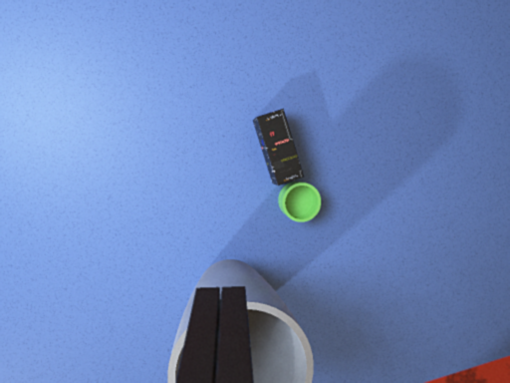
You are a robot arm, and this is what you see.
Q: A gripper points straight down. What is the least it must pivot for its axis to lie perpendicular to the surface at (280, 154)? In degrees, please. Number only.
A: 0
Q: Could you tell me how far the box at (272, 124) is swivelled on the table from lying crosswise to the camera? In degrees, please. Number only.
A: 72
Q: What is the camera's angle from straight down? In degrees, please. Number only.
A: 9
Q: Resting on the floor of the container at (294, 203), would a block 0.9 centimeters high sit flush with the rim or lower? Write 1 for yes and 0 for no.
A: 1
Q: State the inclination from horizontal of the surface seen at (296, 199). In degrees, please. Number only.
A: 0
